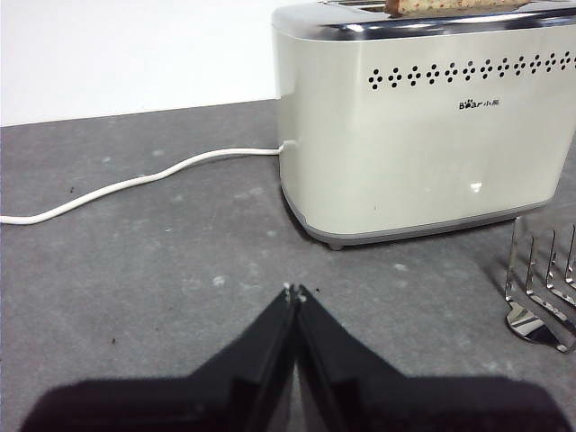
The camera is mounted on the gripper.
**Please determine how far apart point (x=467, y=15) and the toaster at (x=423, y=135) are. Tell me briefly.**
Close to 7.9 cm.

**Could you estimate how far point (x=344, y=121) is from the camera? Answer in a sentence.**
The camera is 28.0 cm from point (x=344, y=121).

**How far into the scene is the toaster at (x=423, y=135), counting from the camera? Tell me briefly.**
29.4 cm.

